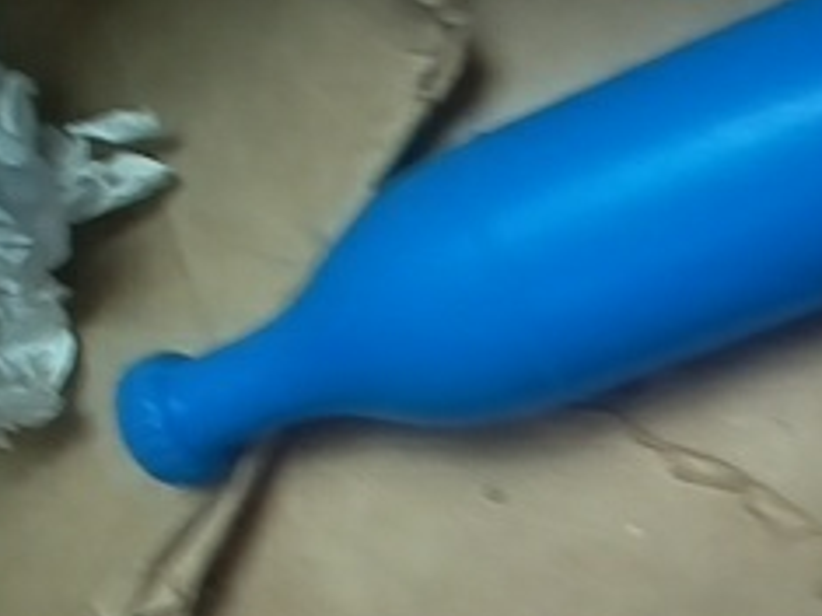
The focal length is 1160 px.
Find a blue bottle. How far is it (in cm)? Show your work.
Pixel: (813, 155)
Edges: (506, 127), (610, 387)
Size in pixels = sqrt((610 - 506)^2 + (387 - 127)^2) = 280 px
Real size: about 3.1 cm
Depth = focal length * real size / size in pixels = 1160 * 3.1 / 280 = 12.8 cm
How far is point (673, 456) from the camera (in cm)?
15.1
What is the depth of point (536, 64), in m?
0.155
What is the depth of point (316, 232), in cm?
15.9
